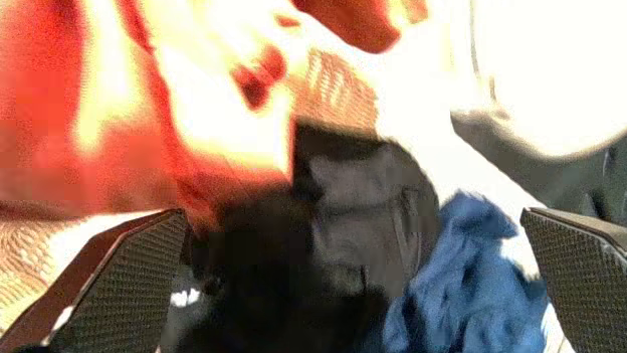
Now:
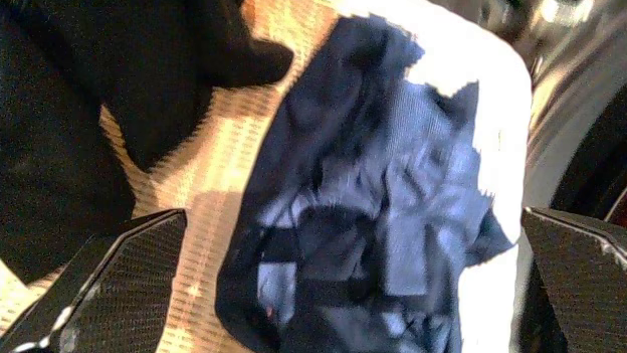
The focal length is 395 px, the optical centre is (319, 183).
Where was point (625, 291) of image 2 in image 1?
on the gripper
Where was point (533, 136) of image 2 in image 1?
hidden
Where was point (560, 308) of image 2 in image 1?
on the gripper
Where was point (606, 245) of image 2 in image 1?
on the gripper
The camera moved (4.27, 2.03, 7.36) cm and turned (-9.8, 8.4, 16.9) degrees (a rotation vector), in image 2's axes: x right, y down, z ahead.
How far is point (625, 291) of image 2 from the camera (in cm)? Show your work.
Same point in image 1: it moves with the camera, so can't triangulate
Depth ≈ 6.9 cm
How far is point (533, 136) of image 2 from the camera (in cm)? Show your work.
Same point in image 1: hidden, so can't triangulate
Depth ≈ 21.8 cm
